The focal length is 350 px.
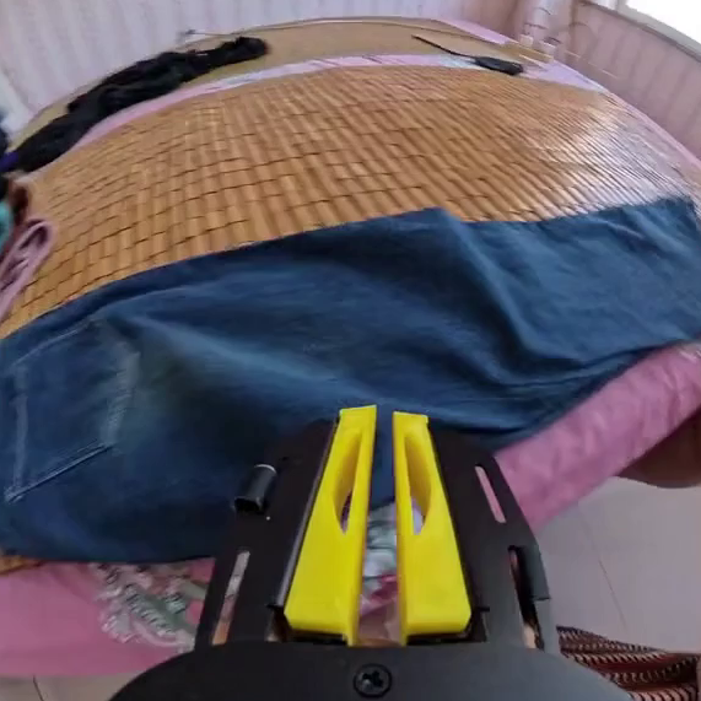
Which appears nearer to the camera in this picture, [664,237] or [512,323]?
[512,323]

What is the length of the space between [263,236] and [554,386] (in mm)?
366

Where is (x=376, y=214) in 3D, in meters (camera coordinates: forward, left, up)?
(0.433, -0.030, 0.176)

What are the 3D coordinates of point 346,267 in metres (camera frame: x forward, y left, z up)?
(0.345, 0.004, 0.084)

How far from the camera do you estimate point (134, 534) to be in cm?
22.6

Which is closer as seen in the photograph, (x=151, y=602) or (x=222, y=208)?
(x=151, y=602)

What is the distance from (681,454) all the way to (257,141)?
36.86 inches

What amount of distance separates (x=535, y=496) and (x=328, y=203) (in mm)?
425

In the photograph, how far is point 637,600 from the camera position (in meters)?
0.59

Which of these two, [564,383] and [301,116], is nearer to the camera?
[564,383]

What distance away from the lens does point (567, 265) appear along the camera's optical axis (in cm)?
37.7

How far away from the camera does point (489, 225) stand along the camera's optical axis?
16.21 inches

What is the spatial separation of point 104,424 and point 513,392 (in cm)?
36.4

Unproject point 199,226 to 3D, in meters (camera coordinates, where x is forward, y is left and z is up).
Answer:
(0.428, 0.200, 0.168)

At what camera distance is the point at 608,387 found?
0.979 ft

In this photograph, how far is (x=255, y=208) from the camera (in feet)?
1.47

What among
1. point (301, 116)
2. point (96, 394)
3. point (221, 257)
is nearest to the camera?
point (96, 394)

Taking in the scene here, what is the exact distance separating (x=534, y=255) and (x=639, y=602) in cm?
105.2

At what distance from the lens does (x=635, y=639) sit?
529mm

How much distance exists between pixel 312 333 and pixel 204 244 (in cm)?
21.5

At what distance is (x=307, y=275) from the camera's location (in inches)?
13.45

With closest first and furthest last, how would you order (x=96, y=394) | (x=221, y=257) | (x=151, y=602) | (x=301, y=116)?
(x=151, y=602) < (x=96, y=394) < (x=221, y=257) < (x=301, y=116)

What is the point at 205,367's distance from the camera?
269 millimetres
